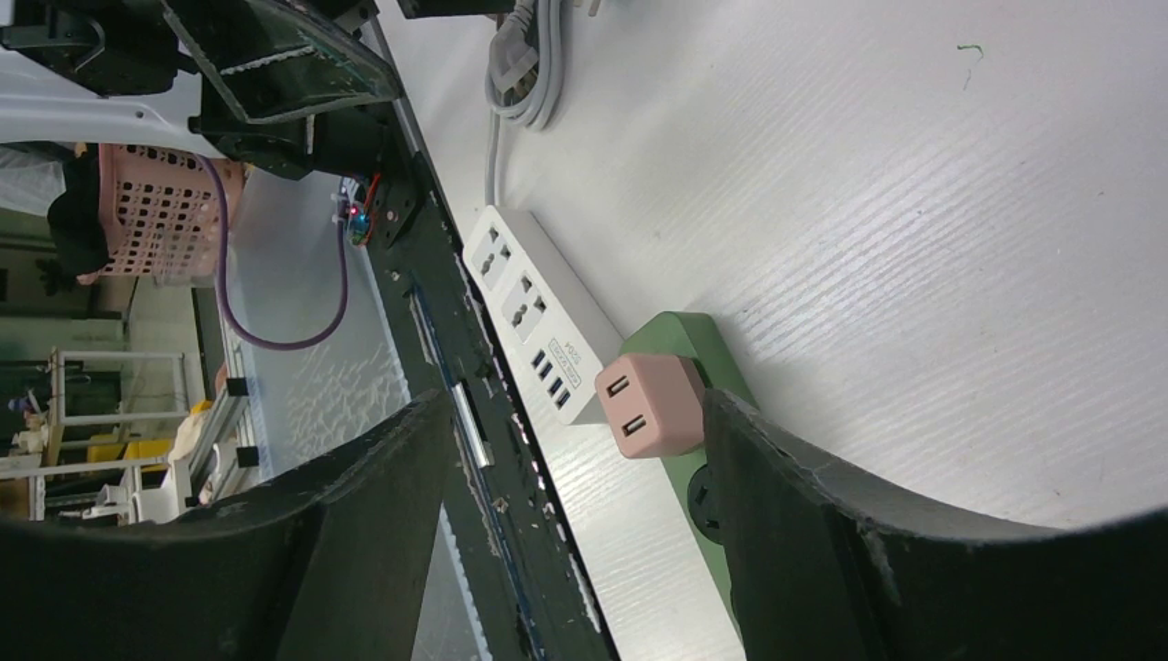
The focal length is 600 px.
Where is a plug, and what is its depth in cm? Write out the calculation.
Position in the image: (650, 386)
Opposite edges: (650, 354), (650, 456)
Span in pixels = 456 - 354 = 102 px
Actual span ≈ 4.2 cm
Distance = focal length * actual span / span in pixels = 600 * 4.2 / 102 = 24.7 cm
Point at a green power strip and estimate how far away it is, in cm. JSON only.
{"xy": [679, 333], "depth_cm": 28.3}
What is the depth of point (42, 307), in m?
4.354
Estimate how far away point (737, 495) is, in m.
0.114
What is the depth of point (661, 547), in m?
0.321
